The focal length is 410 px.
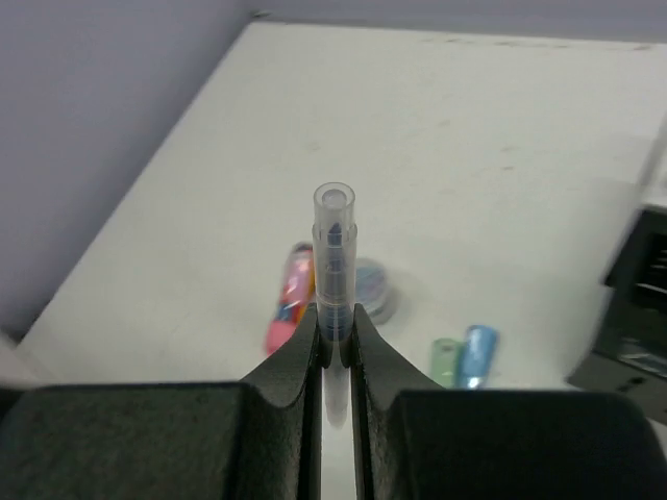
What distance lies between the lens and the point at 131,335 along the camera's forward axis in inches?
21.60

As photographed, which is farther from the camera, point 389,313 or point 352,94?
point 352,94

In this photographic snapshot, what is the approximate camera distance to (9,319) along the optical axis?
649 millimetres

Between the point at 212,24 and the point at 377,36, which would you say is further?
the point at 212,24

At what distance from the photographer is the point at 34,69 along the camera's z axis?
59.1 cm

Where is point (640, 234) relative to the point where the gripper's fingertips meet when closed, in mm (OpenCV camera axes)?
(204, -32, 125)

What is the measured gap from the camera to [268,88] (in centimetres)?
67.8

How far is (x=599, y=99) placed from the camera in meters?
0.47

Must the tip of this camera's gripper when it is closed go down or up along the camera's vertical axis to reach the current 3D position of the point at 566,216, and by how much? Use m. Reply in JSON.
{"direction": "up", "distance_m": 0.060}

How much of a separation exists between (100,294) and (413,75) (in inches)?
21.92

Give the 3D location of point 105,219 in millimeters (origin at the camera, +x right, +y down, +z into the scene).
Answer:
(-417, -66, 718)

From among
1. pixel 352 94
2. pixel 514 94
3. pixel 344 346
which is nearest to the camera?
pixel 344 346

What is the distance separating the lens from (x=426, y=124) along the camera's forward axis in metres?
0.54

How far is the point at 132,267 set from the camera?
60.4cm

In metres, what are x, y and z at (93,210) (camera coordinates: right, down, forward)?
(-0.438, -0.080, 0.716)

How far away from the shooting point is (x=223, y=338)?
1.635 ft

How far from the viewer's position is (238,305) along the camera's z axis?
512mm

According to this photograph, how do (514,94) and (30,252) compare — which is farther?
(30,252)

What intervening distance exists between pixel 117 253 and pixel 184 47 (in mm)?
431

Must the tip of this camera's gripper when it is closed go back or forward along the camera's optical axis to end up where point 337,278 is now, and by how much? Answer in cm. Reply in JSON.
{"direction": "back", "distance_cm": 4.3}

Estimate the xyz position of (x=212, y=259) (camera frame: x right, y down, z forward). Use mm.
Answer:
(-177, 5, 559)

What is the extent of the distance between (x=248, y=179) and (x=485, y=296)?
1.216ft

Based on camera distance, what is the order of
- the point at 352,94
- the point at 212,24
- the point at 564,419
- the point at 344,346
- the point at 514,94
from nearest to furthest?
1. the point at 564,419
2. the point at 344,346
3. the point at 514,94
4. the point at 352,94
5. the point at 212,24

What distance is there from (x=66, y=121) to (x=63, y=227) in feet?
0.57

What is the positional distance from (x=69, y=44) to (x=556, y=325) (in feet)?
2.52

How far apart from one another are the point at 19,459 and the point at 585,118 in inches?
21.87

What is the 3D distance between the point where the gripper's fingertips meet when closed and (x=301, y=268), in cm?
32.4
